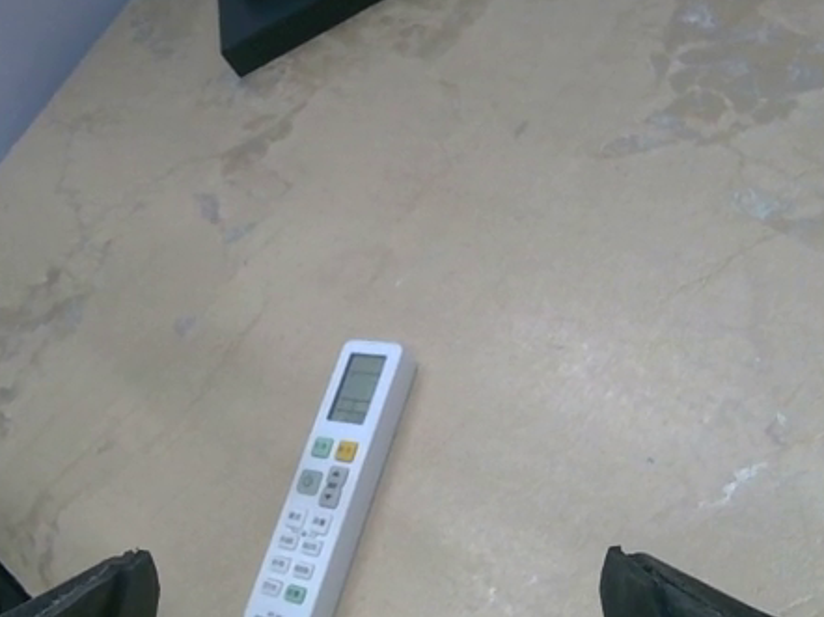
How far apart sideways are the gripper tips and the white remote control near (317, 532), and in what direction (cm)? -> Left: 3.0 cm.
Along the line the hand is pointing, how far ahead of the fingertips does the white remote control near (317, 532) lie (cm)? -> Approx. 12.9 cm.
